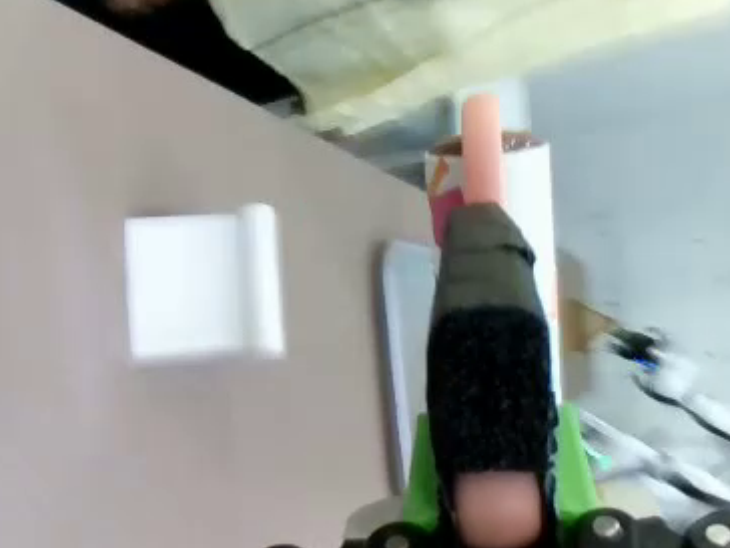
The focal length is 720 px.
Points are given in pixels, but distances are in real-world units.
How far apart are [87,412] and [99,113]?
8.39 inches

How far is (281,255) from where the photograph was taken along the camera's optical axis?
28.61 inches

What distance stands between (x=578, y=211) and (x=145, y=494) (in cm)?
369.0

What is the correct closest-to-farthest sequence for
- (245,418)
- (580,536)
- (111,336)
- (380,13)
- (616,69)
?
1. (580,536)
2. (111,336)
3. (245,418)
4. (380,13)
5. (616,69)

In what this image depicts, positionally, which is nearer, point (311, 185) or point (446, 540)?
point (446, 540)

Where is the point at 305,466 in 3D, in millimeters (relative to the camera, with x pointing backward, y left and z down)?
(-709, 62, 191)

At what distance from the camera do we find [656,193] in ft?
12.233

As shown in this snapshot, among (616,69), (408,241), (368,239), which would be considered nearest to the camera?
(368,239)

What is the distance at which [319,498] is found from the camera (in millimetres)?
726

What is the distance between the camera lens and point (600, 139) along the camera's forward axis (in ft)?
12.820

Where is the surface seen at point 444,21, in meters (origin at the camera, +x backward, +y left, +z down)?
(-0.701, -0.075, -0.256)

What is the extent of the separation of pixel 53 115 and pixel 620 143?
12.528 feet

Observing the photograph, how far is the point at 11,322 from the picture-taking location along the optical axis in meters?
0.420

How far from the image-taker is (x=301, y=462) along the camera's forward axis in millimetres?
706

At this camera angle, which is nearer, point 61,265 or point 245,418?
point 61,265

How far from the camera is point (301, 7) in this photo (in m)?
0.721

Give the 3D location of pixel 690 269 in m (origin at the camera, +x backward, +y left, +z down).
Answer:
(-3.597, -1.732, -0.020)

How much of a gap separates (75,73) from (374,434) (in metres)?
0.545

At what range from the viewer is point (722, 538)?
3.70 inches

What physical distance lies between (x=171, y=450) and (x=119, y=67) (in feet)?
0.968

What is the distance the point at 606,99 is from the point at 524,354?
4084 mm

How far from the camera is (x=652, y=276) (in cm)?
368.0
